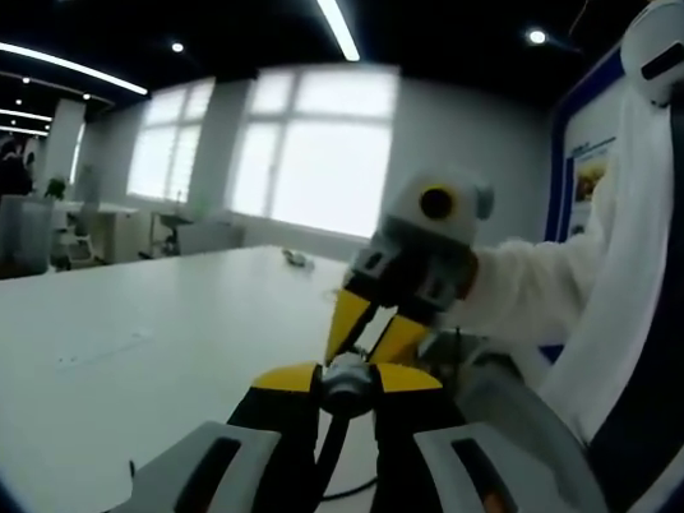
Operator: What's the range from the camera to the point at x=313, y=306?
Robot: ~1.01m
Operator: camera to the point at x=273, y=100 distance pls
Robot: ~2.53m
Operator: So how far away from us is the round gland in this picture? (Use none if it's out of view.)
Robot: ~0.09m
